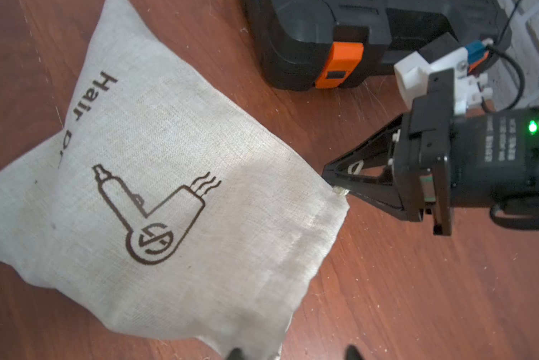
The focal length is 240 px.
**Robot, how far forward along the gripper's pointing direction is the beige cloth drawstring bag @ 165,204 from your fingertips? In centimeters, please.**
9.9 centimeters

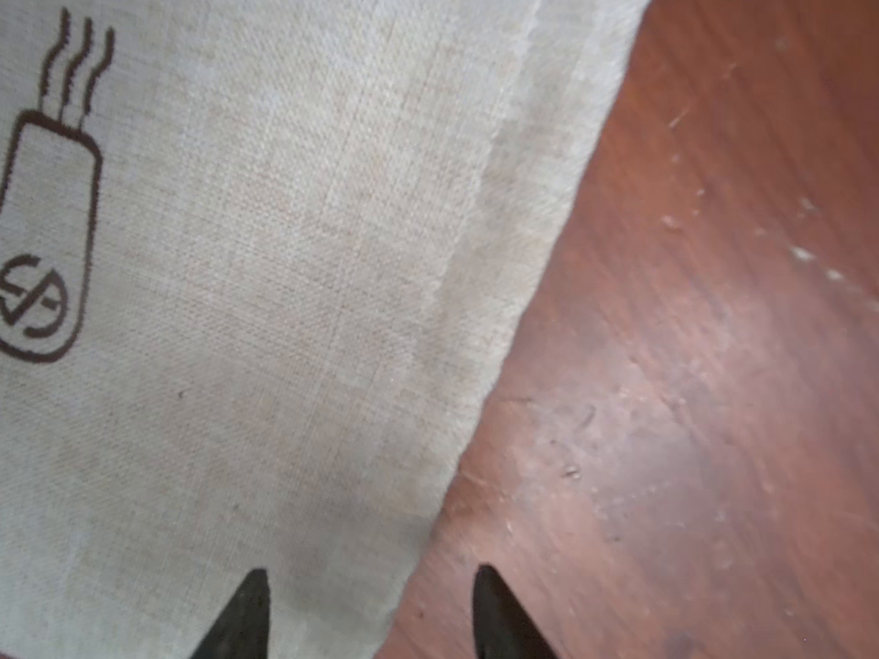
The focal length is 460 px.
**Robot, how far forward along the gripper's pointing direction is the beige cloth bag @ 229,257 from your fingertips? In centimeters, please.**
3.6 centimeters

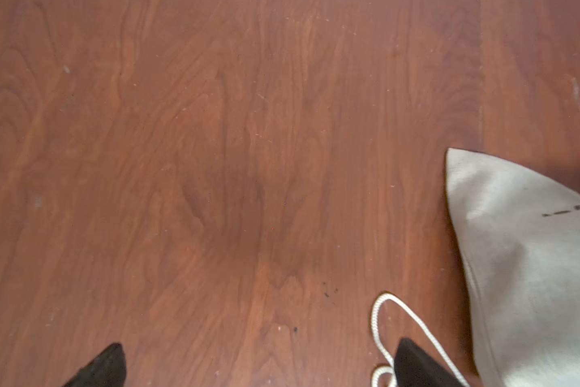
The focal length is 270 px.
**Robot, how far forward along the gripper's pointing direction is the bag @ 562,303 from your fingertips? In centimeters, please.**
5.6 centimeters

